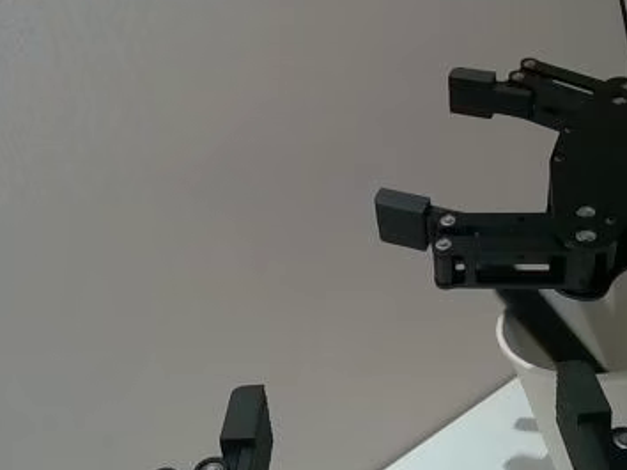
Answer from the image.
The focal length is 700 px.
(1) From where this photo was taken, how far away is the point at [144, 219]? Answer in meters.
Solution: Somewhere near 0.324m.
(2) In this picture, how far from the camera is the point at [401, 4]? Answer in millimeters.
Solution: About 358mm.
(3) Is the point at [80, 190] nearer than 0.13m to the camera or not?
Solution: no
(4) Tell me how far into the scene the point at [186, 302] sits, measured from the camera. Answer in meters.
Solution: Its depth is about 0.340m.
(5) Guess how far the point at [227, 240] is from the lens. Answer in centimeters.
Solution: The camera is 34.3cm from the point at [227, 240].
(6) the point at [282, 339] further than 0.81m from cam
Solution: no
